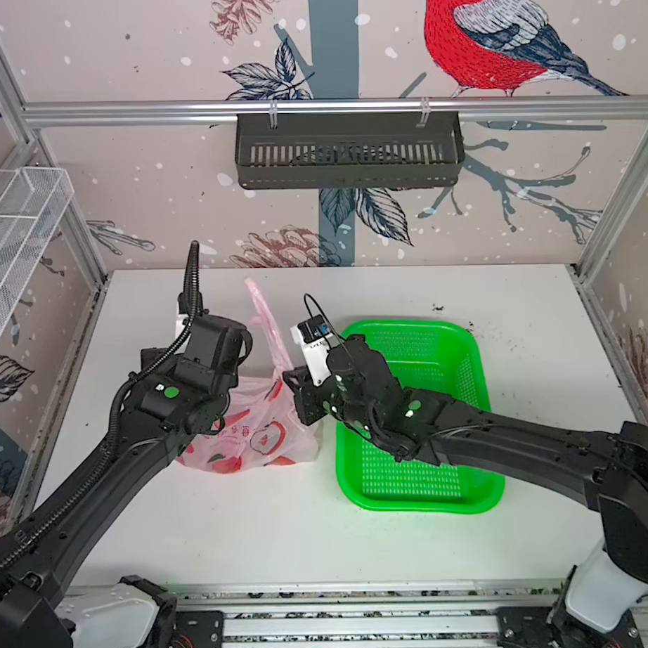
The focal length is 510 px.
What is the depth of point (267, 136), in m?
0.958
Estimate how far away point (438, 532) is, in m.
0.849
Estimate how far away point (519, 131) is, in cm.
102.8
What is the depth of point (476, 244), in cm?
124.5
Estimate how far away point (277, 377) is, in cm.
81.6
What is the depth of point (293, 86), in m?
0.968
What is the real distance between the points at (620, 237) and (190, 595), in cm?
115.3
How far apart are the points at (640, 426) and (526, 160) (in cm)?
74.9
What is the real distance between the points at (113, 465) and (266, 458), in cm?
42.2
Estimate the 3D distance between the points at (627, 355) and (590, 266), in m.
0.243
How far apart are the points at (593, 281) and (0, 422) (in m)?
1.338
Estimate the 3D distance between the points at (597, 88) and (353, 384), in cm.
78.1
